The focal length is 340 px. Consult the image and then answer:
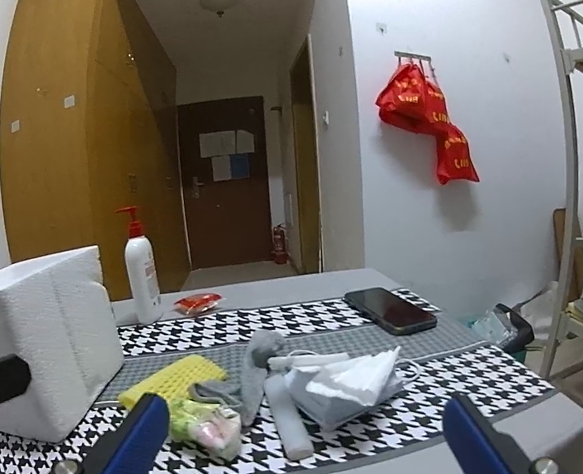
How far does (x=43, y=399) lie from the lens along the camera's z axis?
223 millimetres

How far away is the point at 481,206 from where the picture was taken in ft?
5.214

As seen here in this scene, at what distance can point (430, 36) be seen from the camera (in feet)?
4.652

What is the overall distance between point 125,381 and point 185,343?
0.115m

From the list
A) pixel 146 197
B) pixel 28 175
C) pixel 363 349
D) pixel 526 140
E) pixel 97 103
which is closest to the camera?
pixel 363 349

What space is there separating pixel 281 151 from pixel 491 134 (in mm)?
2675

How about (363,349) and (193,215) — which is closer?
(363,349)

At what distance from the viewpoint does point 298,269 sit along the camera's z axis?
132.51 inches

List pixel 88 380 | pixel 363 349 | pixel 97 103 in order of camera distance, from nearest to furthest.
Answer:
pixel 88 380
pixel 363 349
pixel 97 103

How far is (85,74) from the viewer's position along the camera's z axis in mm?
1305

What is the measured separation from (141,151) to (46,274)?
234.5 cm

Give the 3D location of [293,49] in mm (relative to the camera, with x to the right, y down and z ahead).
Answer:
(3, -1702, 2682)

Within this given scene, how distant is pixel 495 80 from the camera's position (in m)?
1.504

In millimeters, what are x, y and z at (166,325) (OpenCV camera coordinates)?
(-208, 139, 515)

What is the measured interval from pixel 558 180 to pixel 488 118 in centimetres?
70.6

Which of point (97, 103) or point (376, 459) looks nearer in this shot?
point (376, 459)

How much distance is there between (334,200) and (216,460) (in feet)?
5.906

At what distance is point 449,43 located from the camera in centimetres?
143.5

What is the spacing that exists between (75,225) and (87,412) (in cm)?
142.4

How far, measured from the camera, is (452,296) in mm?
1637

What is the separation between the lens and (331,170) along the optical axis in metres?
1.961

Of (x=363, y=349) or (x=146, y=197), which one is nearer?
(x=363, y=349)

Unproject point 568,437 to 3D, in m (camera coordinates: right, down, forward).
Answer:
(0.246, 0.161, 0.179)
